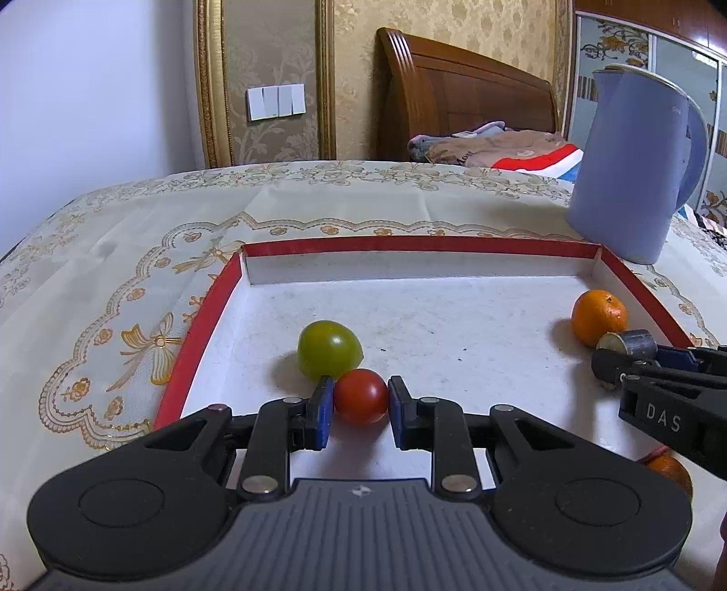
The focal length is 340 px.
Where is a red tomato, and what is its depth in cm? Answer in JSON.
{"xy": [359, 393], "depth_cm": 13.5}
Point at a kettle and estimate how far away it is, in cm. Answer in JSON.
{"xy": [629, 189], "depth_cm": 28.1}
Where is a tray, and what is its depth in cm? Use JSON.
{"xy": [470, 318], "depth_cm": 22.4}
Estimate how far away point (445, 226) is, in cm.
34.2
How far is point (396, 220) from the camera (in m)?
0.352
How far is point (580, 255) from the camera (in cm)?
25.8
